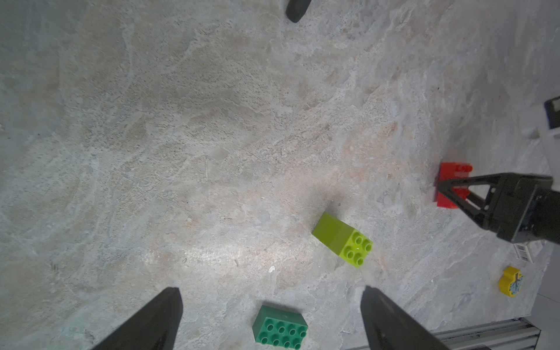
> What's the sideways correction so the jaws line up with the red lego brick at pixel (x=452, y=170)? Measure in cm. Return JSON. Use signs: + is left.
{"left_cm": -26.4}
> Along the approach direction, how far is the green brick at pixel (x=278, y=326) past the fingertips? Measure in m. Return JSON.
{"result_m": 0.071}
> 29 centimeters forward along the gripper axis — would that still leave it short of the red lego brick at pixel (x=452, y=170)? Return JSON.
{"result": false}
